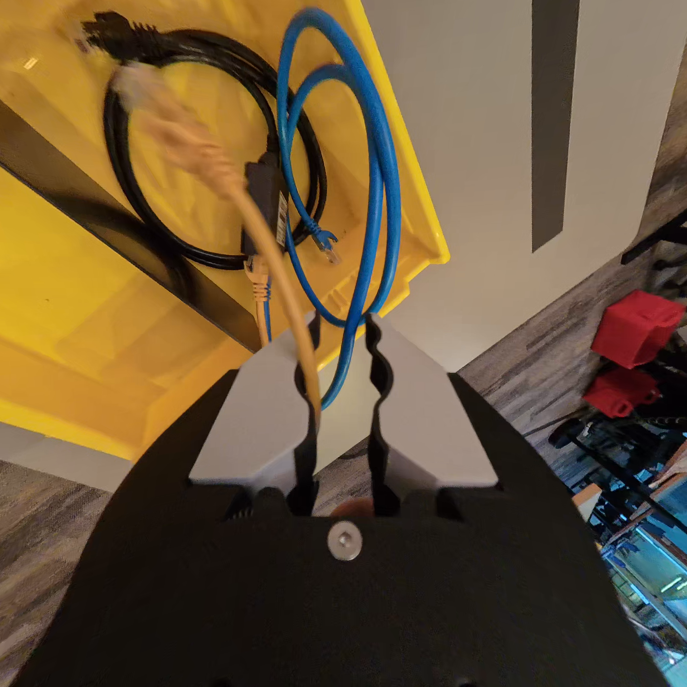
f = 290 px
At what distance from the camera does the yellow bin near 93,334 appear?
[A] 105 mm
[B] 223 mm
B
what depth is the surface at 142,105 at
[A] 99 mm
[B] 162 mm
B
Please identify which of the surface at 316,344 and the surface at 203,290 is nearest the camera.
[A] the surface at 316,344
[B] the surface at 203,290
A
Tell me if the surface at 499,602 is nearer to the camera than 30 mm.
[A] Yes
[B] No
B
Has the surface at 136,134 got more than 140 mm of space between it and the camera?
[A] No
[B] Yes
B
